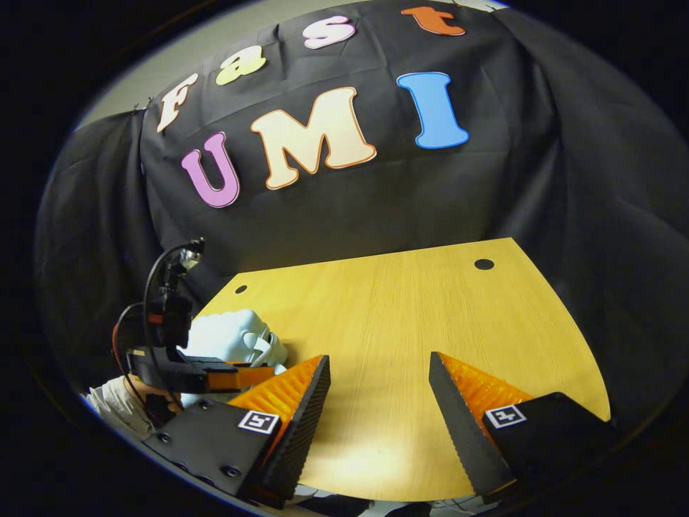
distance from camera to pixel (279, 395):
0.097 m
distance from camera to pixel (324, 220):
0.788 m
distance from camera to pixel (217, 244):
0.914 m
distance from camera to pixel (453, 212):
0.697 m
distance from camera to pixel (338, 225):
0.791 m
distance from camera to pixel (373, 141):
0.626 m
